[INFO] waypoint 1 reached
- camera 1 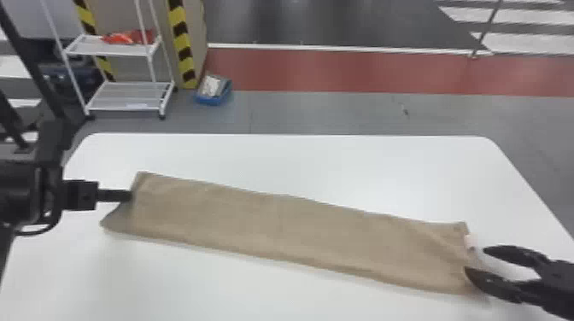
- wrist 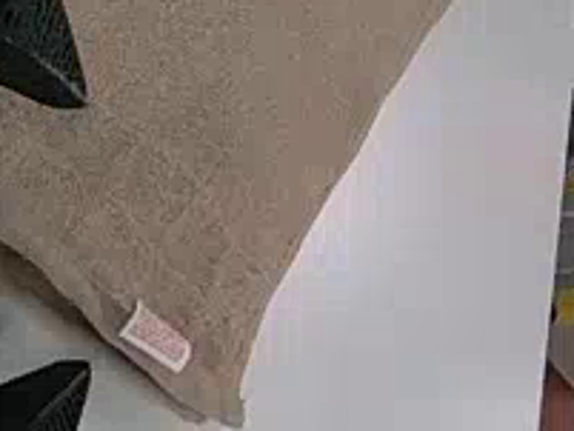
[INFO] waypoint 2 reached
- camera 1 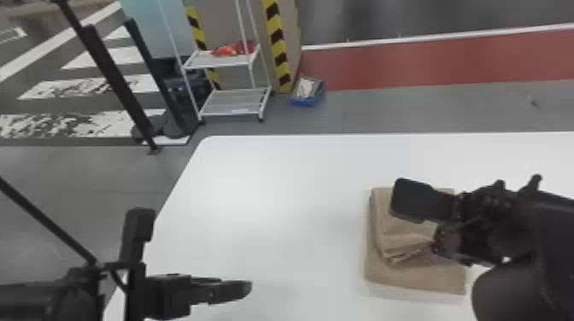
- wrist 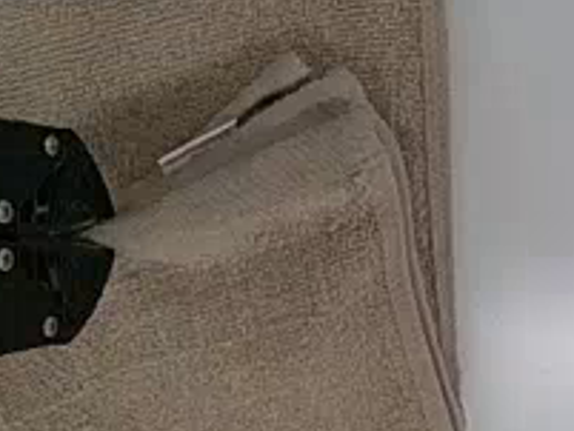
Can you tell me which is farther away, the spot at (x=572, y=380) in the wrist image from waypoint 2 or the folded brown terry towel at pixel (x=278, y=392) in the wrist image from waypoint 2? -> I think the spot at (x=572, y=380) in the wrist image from waypoint 2.
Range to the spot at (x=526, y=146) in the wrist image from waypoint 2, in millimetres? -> Approximately 241 millimeters.
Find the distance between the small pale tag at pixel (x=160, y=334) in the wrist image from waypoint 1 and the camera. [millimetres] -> Roughly 236 millimeters from the viewpoint.
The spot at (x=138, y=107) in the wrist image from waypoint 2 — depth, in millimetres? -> 217 millimeters.
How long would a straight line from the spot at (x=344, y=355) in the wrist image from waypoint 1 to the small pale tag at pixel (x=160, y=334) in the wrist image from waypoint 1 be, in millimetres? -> 115 millimeters
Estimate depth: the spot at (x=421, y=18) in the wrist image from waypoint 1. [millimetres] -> Around 421 millimeters.
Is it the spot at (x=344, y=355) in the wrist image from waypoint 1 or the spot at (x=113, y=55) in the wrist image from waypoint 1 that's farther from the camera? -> The spot at (x=344, y=355) in the wrist image from waypoint 1.
